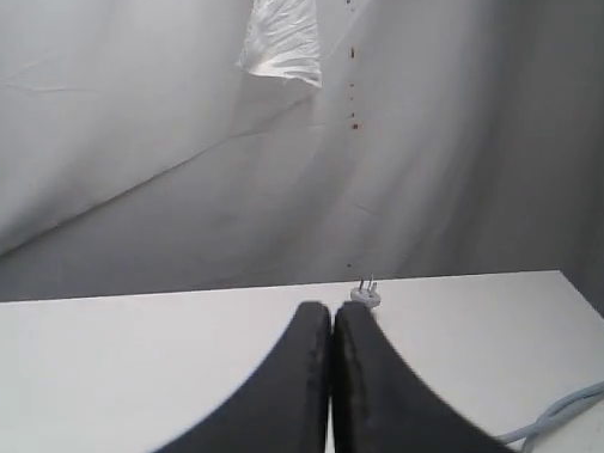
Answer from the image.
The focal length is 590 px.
Estimate the camera's range to the spot at (512, 167). Give it in m. Roughly is fine.
1.00 meters
Estimate the camera's range to the spot at (147, 105). Give it in m. Roughly is fine.
0.93 meters
Estimate the camera's range to the spot at (426, 128). Give it in m. Roughly is fine.
0.97 meters
Estimate the camera's range to the spot at (524, 160). Give it in m. Roughly is fine.
1.00 meters
Estimate the camera's range to the spot at (237, 371). Give it in m. Roughly is fine.
0.59 meters
Estimate the camera's range to the spot at (470, 138). Give it in m. Roughly is fine.
0.98 meters
